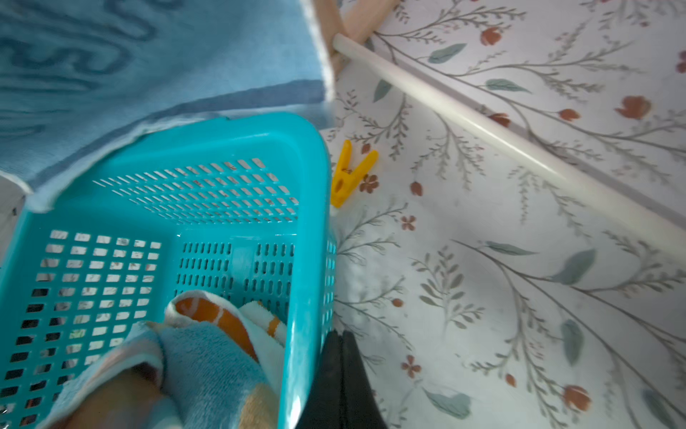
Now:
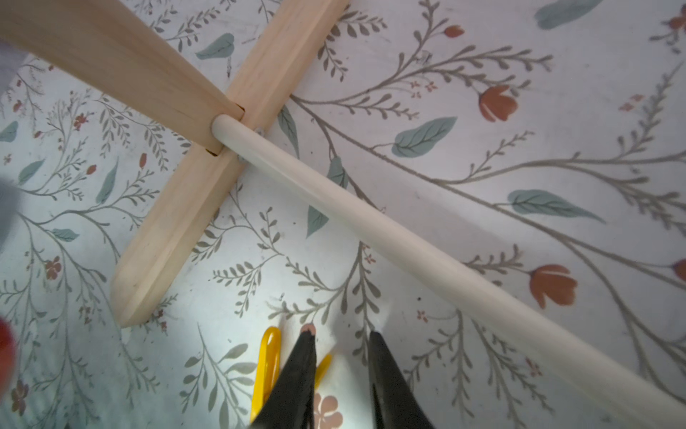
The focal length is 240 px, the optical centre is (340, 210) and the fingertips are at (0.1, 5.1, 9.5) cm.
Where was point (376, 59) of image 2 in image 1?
[427, 12]
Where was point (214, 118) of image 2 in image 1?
[335, 34]
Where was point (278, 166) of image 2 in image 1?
[368, 58]
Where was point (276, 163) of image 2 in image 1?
[368, 57]
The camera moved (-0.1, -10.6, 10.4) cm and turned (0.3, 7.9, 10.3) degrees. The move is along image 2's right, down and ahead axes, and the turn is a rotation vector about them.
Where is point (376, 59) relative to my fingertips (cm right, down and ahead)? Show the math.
Match in image 1: (427, 12)
Lens distortion: small, but non-square pixels can throw off triangulation
Depth by eye ~ 13.0 cm
Right of the camera ~ 2.0 cm
Down from the camera ~ -7.6 cm
Offset = (right, down, depth) - fingertips = (2.0, -7.6, 13.0) - (0.1, 5.1, 9.5) = (1.9, -12.7, 3.5) cm
Is that point where the fingertips would close? no
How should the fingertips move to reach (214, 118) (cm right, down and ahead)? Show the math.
Match in image 1: (335, 34)
Lens distortion: small, but non-square pixels can throw off triangulation
Depth by eye ~ 12.1 cm
Right of the camera ~ -6.3 cm
Down from the camera ~ -4.3 cm
Offset = (right, down, depth) - fingertips = (-6.3, -4.3, 12.1) - (0.1, 5.1, 9.5) = (-6.4, -9.4, 2.6) cm
Is that point where the fingertips would close? no
